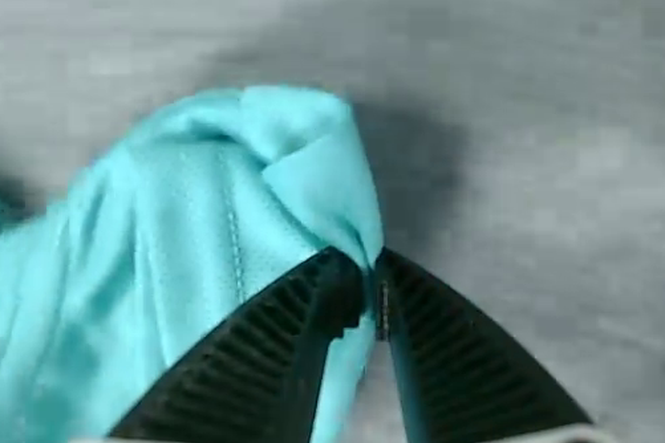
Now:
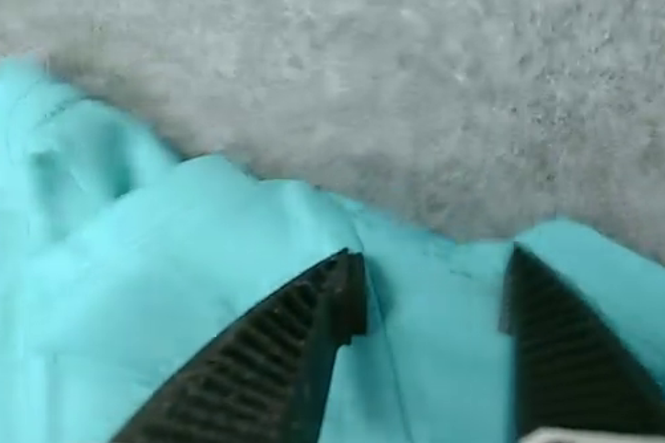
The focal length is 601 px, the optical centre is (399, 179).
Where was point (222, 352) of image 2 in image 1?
on the gripper
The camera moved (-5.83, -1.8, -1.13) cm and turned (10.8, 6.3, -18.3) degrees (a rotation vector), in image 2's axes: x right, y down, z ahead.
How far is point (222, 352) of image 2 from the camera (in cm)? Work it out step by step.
Same point in image 1: it moves with the camera, so can't triangulate
Depth by eye ≈ 9.8 cm
